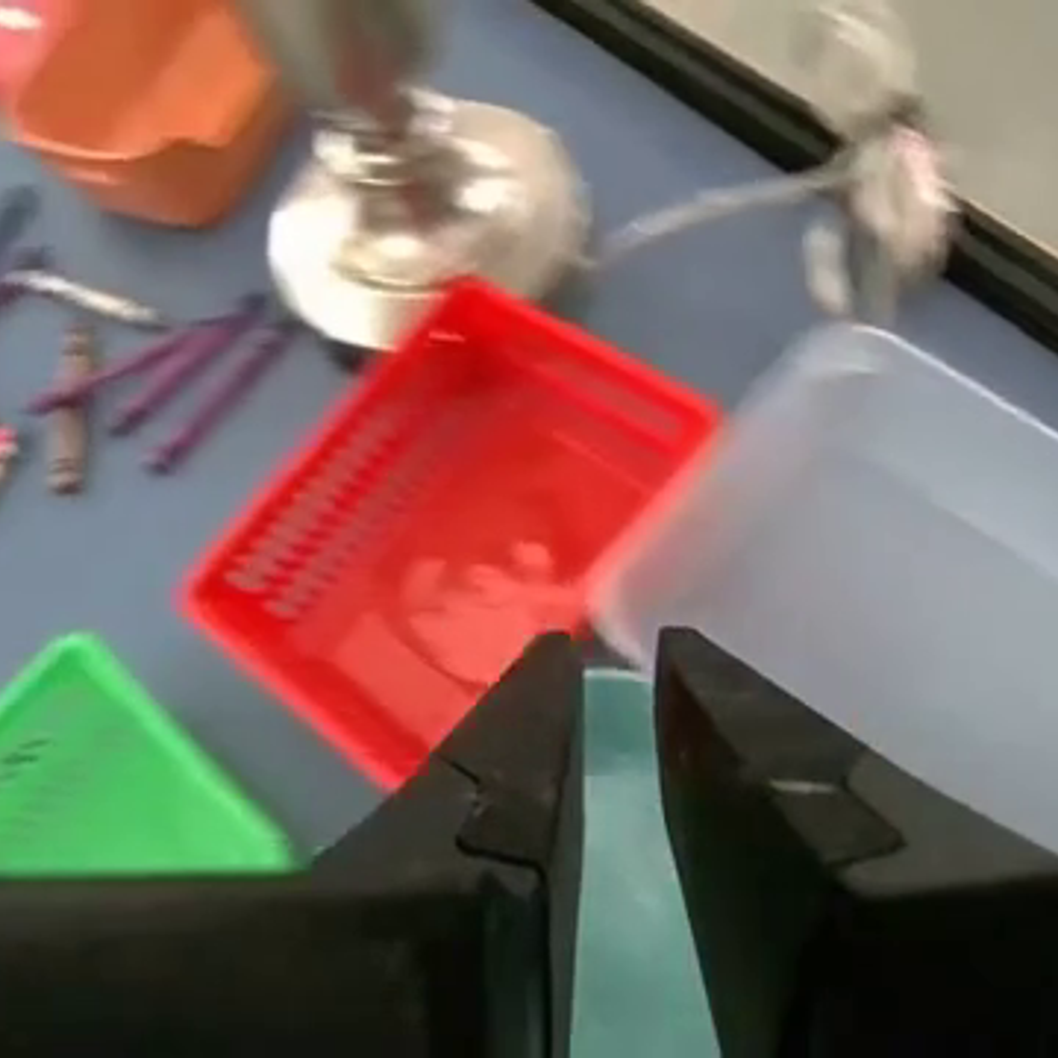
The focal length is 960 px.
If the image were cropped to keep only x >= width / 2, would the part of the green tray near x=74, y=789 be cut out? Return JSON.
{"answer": "yes"}
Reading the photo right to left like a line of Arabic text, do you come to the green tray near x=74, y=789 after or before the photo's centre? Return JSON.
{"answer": "after"}
